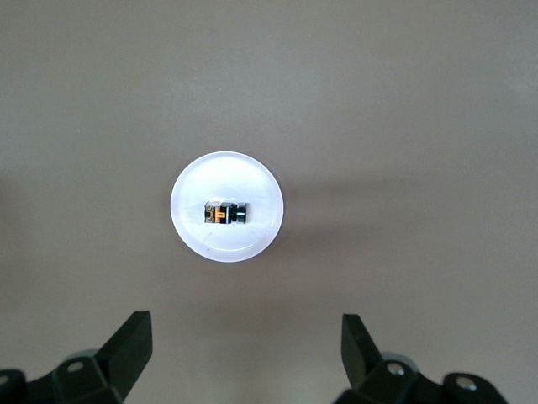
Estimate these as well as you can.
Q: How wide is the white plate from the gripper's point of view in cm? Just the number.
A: 18.4
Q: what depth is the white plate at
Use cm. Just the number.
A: 53.5
